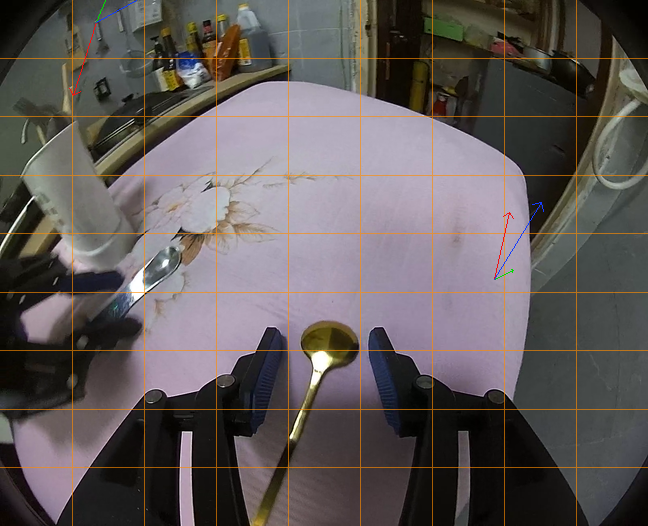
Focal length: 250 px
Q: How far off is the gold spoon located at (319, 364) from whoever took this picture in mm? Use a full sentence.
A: The gold spoon located at (319, 364) lies at roughly 119 millimetres from the camera.
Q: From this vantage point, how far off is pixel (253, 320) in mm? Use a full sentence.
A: Pixel (253, 320) appears at a camera distance of 137 millimetres.
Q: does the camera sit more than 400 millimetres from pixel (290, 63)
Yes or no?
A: Yes
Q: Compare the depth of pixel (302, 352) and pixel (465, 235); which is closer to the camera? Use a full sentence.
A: In the comparison between pixel (302, 352) and pixel (465, 235), the closer to the camera is pixel (302, 352).
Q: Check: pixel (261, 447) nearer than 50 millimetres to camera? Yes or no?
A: No
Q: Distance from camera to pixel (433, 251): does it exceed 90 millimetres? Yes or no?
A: Yes
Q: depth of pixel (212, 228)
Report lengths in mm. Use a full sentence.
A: The camera is separated from pixel (212, 228) by 179 millimetres.
